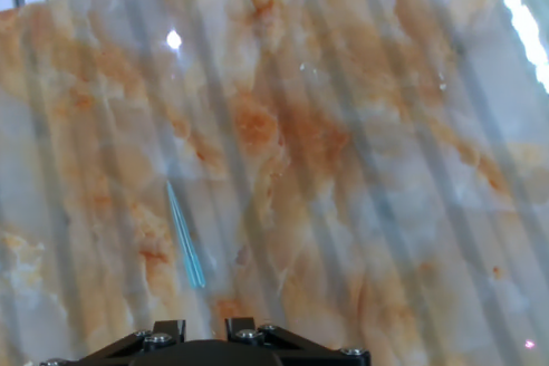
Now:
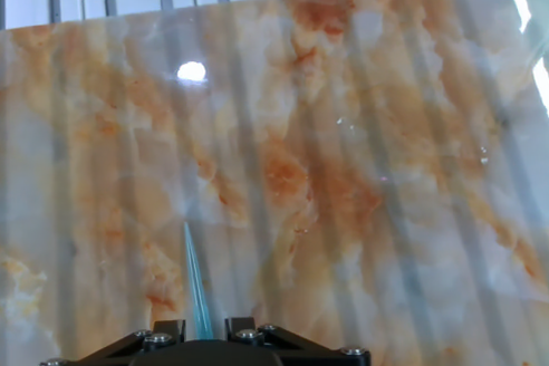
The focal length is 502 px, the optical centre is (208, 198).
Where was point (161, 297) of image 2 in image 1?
[153, 252]
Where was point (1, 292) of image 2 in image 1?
[5, 266]
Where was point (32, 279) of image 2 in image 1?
[32, 250]
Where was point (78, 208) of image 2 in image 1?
[65, 180]
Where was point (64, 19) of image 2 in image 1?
[27, 1]
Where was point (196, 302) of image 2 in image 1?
[186, 253]
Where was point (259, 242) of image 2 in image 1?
[238, 190]
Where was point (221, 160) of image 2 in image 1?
[194, 118]
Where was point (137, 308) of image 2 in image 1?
[133, 265]
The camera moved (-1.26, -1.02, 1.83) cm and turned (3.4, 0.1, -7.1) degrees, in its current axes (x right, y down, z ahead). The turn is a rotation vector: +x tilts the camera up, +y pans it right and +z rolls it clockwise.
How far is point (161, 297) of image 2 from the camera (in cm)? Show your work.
Match in image 1: (153, 252)
Lens distortion: small
With the camera's turn undone = (153, 252) rotated by (-3.4, -0.1, 7.1) degrees = (144, 275)
Parallax in y = 275 − 297 = -22 px
Pixels from centre = 275 − 198 = 77 px
Depth = (focal length × move down − pixels from centre × move ahead) / parallax = (502 × (-1.02) − 77 × 1.83) / (-22) = (-512.04 − 140.91) / (-22) = -652.95 / (-22) = 29.7 cm
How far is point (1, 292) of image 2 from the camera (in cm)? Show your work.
Match in image 1: (5, 266)
Lens distortion: small
With the camera's turn undone = (5, 266) rotated by (-3.4, -0.1, 7.1) degrees = (-6, 271)
Parallax in y = 271 − 292 = -21 px
Pixels from centre = 271 − 198 = 73 px
Depth = (focal length × move down − pixels from centre × move ahead) / parallax = (502 × (-1.02) − 73 × 1.83) / (-21) = (-512.04 − 133.59) / (-21) = -645.63 / (-21) = 30.7 cm
